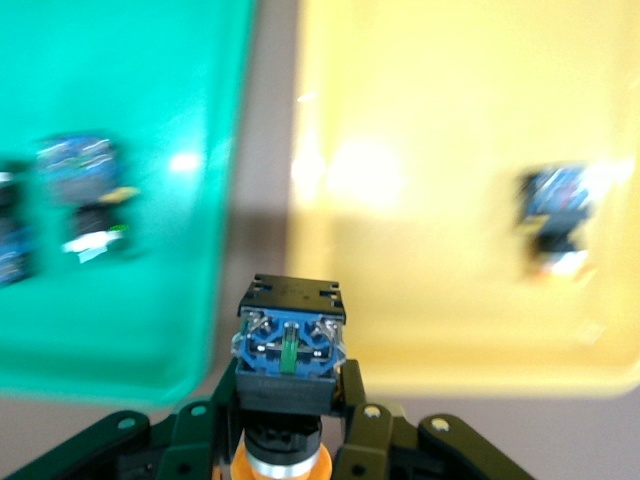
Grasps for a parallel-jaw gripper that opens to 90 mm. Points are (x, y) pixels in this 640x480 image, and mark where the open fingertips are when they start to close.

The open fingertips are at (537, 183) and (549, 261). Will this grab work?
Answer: No

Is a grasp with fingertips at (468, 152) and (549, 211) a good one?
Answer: No

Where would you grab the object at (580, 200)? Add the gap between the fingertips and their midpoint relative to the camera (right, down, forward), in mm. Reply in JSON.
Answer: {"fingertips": [[500, 182], [584, 243]], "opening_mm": 80, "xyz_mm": [157, -20, 273]}

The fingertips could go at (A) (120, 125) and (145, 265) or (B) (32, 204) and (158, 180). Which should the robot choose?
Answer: B

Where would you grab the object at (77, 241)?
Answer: [[49, 203], [143, 198]]

